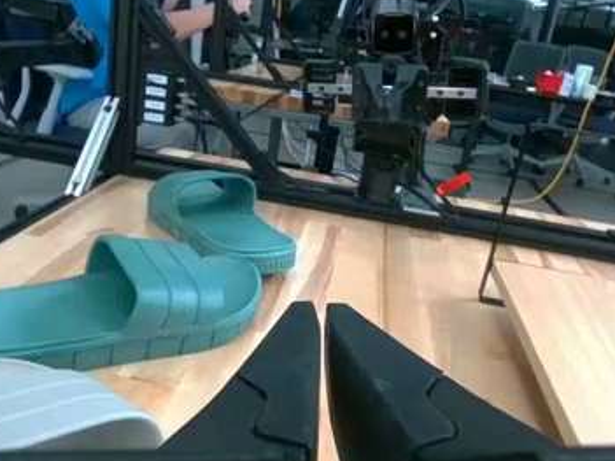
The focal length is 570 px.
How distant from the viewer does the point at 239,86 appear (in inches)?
70.39

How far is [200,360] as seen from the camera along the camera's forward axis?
41.5 centimetres

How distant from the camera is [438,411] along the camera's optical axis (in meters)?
0.067

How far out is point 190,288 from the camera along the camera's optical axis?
0.412 metres

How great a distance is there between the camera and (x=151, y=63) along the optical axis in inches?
30.78

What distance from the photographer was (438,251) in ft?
2.246

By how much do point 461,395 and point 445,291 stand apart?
53.3cm

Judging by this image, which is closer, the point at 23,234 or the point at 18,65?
the point at 23,234

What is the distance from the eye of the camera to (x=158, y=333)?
396 mm

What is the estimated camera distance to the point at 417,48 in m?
0.572

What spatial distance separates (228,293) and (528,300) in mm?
252

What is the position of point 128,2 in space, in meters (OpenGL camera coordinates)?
(-0.226, 0.288, -0.709)

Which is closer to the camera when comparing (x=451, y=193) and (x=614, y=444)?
(x=614, y=444)

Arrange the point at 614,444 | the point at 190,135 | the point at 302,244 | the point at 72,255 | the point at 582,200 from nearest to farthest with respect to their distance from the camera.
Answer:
1. the point at 614,444
2. the point at 72,255
3. the point at 302,244
4. the point at 190,135
5. the point at 582,200

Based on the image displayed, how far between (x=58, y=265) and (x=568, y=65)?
14.228ft

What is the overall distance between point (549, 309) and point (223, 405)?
468 millimetres

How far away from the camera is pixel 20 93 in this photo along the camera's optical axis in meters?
0.819

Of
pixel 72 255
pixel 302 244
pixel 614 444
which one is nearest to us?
pixel 614 444

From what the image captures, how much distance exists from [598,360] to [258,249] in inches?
11.41

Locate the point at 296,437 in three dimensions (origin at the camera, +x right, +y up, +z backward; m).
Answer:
(-0.001, -0.022, -0.061)

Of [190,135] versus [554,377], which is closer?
[554,377]

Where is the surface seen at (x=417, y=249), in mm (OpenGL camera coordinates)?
(129, -23, -681)

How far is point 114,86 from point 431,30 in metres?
0.417
